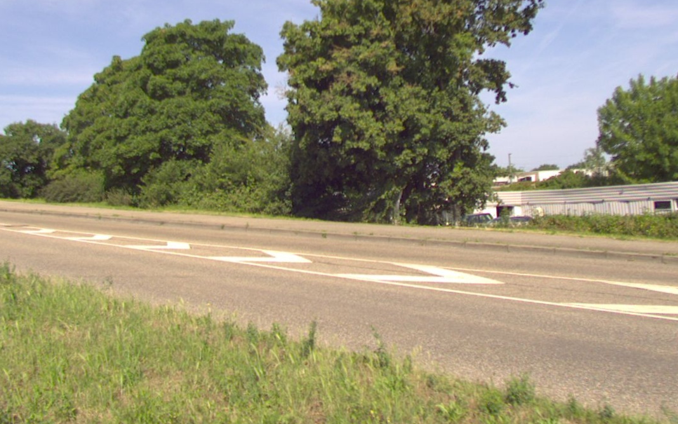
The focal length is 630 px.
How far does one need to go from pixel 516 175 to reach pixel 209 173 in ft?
40.9

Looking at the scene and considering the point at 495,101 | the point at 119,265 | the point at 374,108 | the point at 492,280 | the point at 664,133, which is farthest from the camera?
the point at 664,133

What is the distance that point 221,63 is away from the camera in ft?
112

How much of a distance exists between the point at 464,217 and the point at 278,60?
29.2 feet

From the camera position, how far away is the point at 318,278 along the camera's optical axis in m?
9.45

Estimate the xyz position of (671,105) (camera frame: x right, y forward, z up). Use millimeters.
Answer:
(24133, 47390, 7562)

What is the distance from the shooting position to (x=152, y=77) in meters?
32.7

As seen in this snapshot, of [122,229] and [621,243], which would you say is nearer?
[621,243]

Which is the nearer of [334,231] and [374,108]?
[334,231]

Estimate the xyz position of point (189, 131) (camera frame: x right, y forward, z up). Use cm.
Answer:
(-755, 3141, 390)

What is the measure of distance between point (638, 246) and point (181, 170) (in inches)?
908

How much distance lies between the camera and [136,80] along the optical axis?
33.4 meters

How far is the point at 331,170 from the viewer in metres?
22.0

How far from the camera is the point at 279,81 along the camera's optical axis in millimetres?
20463

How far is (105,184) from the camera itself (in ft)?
110

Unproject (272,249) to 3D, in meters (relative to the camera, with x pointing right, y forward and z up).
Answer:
(-1.42, 13.31, -0.76)

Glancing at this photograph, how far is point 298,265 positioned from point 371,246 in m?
3.93

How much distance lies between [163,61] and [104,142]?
5.20 meters

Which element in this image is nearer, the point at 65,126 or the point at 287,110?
the point at 287,110

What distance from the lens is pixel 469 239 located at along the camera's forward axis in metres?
15.0

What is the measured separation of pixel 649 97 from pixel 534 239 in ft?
123

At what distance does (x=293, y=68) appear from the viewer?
925 inches

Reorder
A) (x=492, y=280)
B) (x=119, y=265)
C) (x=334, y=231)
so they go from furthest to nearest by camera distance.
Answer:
1. (x=334, y=231)
2. (x=119, y=265)
3. (x=492, y=280)
